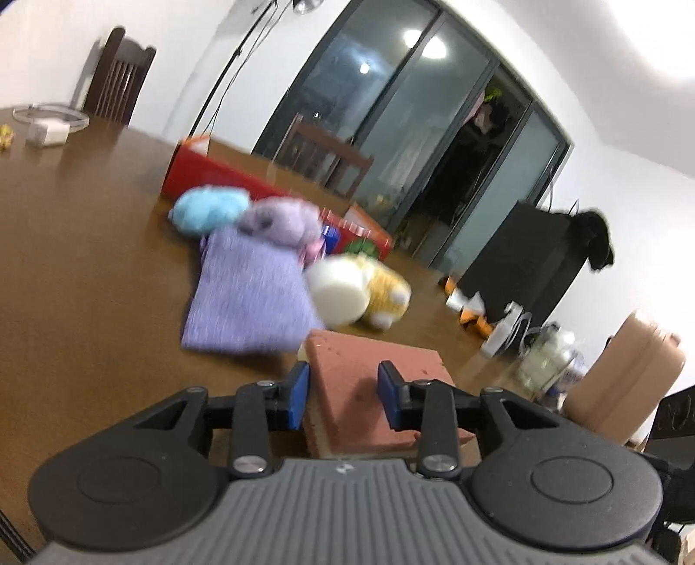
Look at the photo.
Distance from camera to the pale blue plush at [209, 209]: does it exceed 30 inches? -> No.
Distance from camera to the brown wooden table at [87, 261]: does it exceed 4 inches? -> Yes.
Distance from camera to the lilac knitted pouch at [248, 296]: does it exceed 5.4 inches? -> Yes.
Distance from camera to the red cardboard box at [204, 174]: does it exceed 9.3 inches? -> Yes.
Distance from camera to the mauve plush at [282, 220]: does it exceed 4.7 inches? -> Yes.
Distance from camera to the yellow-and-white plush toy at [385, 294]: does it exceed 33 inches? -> No.
